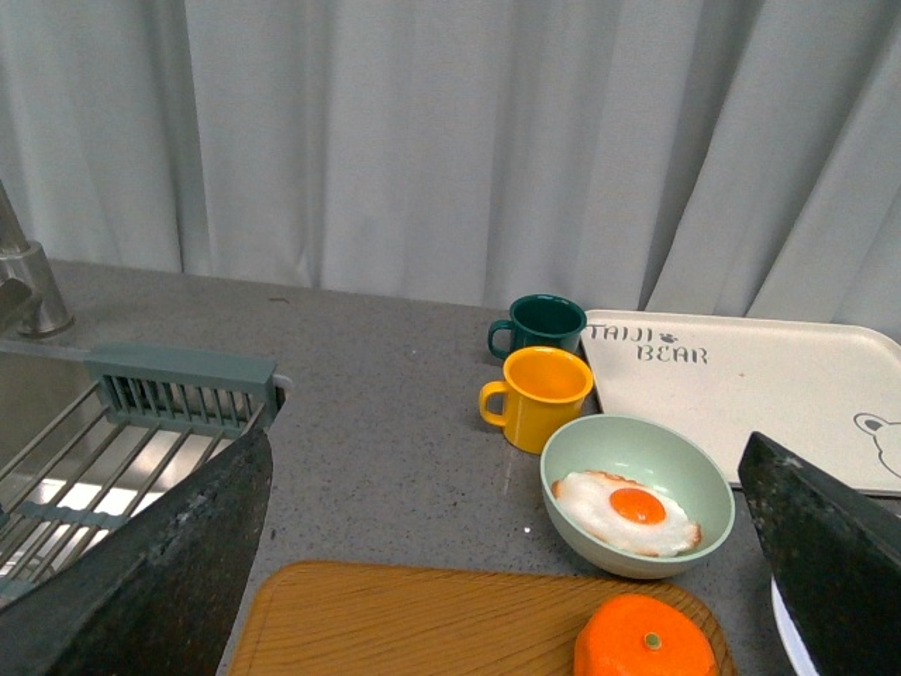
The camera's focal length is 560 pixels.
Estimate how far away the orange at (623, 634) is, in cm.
29.4
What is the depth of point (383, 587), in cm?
36.0
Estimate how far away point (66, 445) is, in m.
0.55
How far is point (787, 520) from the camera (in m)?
0.09
